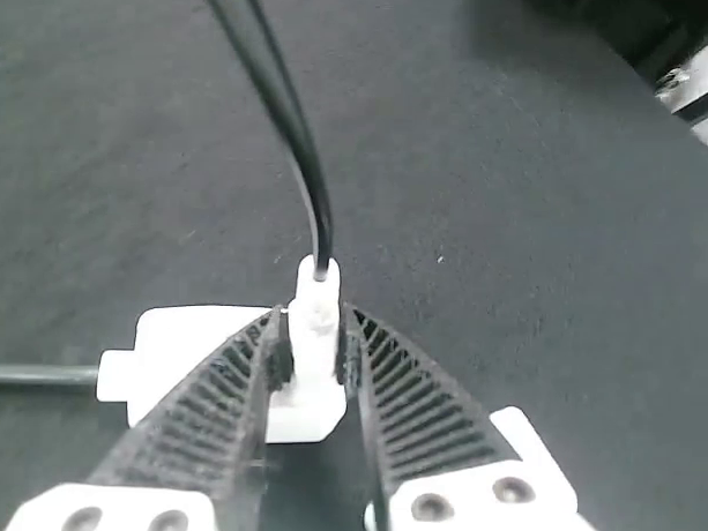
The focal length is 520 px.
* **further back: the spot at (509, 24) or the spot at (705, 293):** The spot at (509, 24).
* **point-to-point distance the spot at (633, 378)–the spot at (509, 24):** 18.4cm.
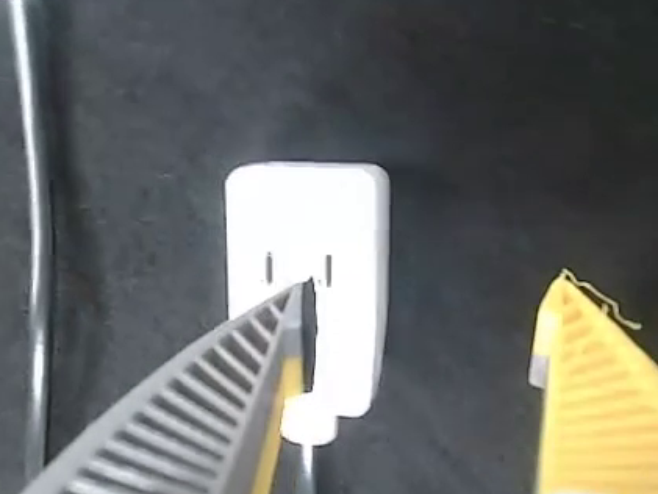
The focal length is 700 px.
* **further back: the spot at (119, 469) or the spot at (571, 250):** The spot at (571, 250).
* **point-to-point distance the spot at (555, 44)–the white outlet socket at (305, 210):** 6.1cm.
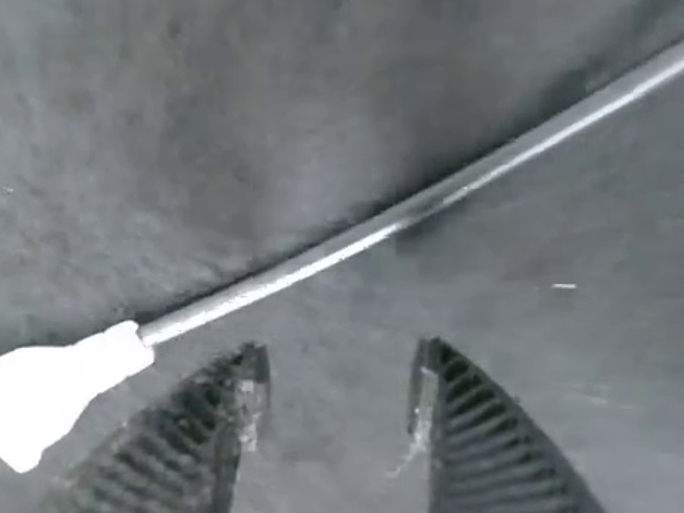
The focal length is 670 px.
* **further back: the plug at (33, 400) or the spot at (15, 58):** The plug at (33, 400).
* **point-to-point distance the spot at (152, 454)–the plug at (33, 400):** 7.3cm.
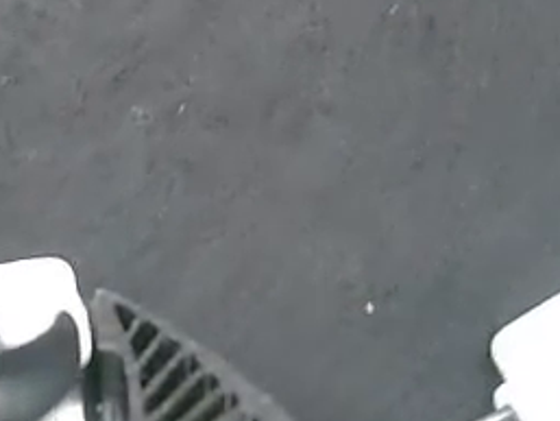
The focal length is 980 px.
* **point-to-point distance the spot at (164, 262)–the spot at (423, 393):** 5.9cm.
